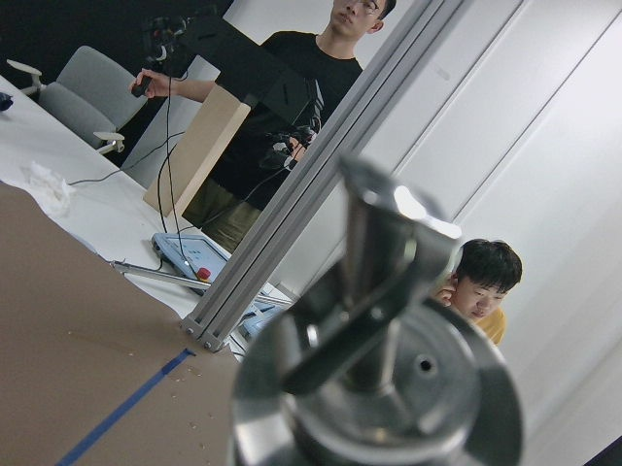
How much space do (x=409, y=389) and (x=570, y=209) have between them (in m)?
2.64

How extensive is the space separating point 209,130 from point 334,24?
0.65m

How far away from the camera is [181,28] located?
1.36 metres

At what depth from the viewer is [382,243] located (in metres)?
0.17

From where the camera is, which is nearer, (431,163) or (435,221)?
(435,221)

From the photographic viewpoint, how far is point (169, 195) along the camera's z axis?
1300 mm

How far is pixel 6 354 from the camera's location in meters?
0.43

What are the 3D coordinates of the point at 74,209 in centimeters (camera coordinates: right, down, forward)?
(-53.3, -5.0, 100.6)

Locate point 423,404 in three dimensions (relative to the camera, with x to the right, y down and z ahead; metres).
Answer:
(0.045, 0.069, 0.180)

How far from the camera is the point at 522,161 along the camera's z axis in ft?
8.06

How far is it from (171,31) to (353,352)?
1425 millimetres

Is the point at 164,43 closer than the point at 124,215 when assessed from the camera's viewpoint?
No

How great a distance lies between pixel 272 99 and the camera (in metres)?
1.24

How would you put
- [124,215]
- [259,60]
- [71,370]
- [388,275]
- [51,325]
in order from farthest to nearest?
[259,60], [124,215], [51,325], [71,370], [388,275]

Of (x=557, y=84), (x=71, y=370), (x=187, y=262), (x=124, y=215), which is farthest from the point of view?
(x=557, y=84)

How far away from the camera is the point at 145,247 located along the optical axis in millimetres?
1061

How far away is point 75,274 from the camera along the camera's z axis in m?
0.61

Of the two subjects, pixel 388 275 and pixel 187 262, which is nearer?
pixel 388 275

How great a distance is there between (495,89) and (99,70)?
211.8 centimetres

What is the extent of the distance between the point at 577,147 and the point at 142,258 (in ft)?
7.70

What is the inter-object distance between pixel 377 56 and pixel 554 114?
7.364 feet

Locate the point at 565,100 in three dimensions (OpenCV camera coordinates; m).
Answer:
(1.355, -0.704, 2.403)

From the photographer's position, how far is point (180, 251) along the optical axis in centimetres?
108.3
